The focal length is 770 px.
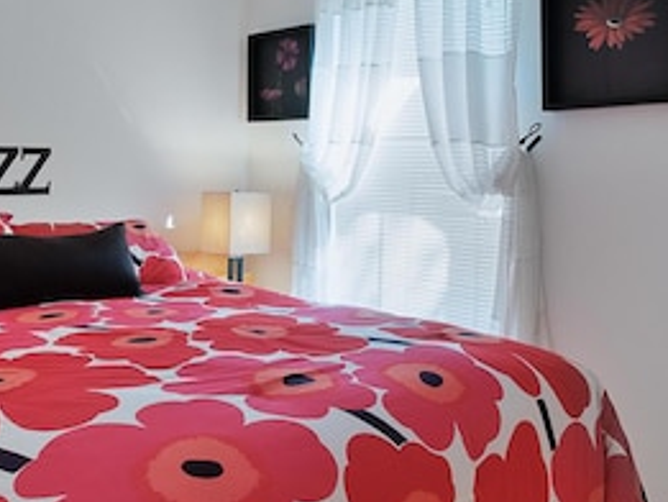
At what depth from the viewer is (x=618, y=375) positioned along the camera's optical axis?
2941 millimetres

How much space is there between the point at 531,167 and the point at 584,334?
0.65 metres

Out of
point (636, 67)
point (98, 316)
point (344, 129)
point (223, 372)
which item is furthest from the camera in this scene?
point (344, 129)

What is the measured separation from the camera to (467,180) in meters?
3.17

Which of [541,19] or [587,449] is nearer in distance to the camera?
[587,449]

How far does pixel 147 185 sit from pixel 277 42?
103 centimetres

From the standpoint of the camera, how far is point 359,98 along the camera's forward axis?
11.6 feet

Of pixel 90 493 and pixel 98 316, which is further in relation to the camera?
pixel 98 316

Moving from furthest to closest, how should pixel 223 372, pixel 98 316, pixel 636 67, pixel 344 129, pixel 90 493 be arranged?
1. pixel 344 129
2. pixel 636 67
3. pixel 98 316
4. pixel 223 372
5. pixel 90 493

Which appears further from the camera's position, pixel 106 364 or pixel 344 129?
pixel 344 129

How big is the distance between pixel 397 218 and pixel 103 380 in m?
2.08

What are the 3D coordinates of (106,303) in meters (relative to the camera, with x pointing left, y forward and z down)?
(0.78, 2.55, 0.17)

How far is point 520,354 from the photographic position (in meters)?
1.99

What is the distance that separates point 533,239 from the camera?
3051mm

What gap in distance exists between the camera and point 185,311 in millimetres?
2451

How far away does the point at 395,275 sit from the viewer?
354cm

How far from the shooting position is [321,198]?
376cm

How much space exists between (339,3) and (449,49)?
693 millimetres

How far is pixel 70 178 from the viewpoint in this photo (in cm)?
340

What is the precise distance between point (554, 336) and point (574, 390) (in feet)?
3.79

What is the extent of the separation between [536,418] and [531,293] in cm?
130

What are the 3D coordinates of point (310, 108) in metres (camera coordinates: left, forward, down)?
(0.13, 3.75, -0.71)

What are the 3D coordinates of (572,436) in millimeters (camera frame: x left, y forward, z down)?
(-537, 1909, 420)
